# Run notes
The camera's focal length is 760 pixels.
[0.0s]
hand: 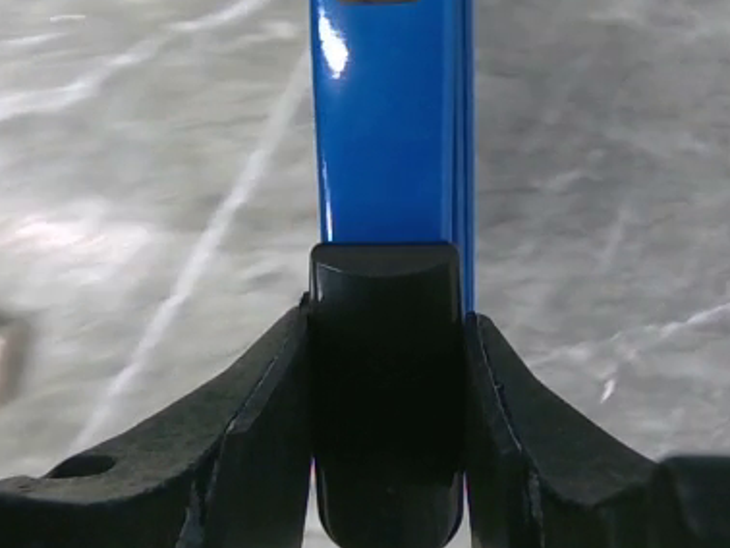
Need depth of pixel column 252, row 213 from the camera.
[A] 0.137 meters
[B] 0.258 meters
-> [B]
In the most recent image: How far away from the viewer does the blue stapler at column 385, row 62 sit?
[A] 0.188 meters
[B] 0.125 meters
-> [B]
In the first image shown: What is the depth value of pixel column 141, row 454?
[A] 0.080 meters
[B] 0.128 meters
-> [A]
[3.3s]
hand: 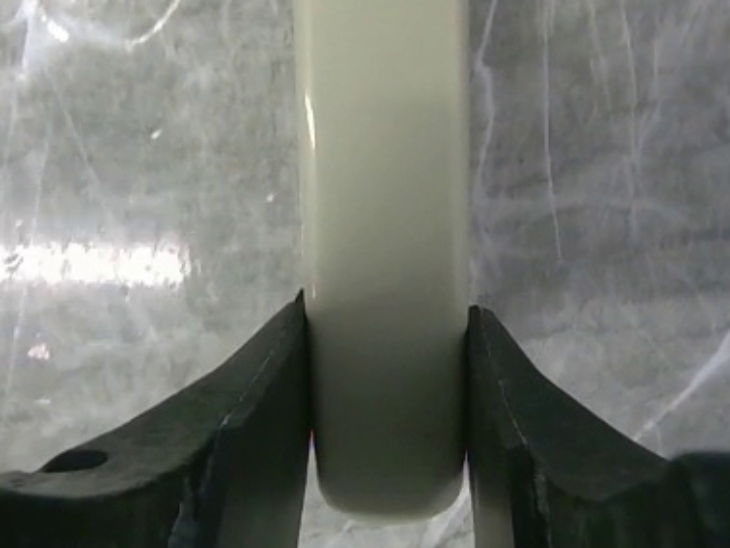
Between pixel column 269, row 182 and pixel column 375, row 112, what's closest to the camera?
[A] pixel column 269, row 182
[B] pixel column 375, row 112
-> [B]
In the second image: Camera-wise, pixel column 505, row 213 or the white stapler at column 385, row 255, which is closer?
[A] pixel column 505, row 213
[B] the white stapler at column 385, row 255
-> [B]
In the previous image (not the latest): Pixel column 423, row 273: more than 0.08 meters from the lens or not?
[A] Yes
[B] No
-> [A]
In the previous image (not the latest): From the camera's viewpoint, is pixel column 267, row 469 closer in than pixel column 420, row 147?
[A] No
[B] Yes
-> [B]
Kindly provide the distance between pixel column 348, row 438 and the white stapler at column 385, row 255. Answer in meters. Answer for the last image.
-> 0.033 meters
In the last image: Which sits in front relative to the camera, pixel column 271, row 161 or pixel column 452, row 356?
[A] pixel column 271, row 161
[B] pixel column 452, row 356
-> [B]
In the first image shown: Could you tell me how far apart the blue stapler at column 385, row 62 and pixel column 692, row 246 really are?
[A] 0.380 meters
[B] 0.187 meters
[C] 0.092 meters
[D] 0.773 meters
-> [B]
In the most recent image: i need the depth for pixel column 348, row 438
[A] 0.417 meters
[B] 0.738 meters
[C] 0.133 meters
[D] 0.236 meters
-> [C]
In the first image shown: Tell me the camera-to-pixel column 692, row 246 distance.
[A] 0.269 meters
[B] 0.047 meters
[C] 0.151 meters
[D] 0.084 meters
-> [A]
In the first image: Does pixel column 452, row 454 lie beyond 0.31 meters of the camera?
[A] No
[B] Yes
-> [A]
